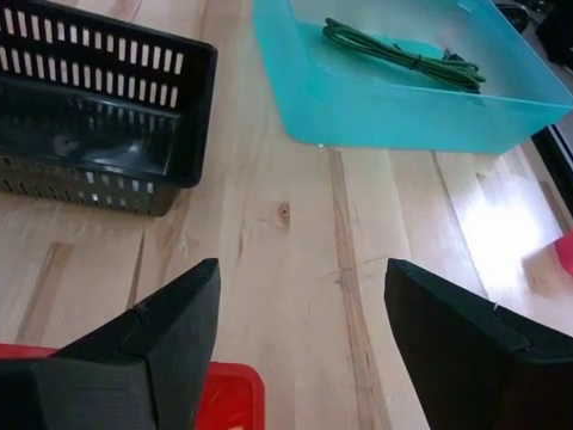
Prompt: Centring the black basket seen at column 54, row 96 horizontally in the frame: does it need to travel right or left?
Response: Right

Prompt: As seen in this image, should the gripper go down or up to get clear of the red basket seen at column 232, row 410?
Response: Up

Prompt: Is the teal bin seen at column 356, row 102 more than 10 cm from the gripper's fingertips in a straight line? Yes or no?
Response: Yes

Prompt: Relative to the black basket seen at column 54, row 96, is the red basket seen at column 232, row 410 farther from or closer to the camera?
Response: Closer

Prompt: Which side of the red basket seen at column 232, row 410 are the gripper jaws on in the image, right or left?
Response: Right

Prompt: To decrease the distance from the black basket seen at column 54, row 96, which vertical direction in the image should the gripper take?
Response: Up

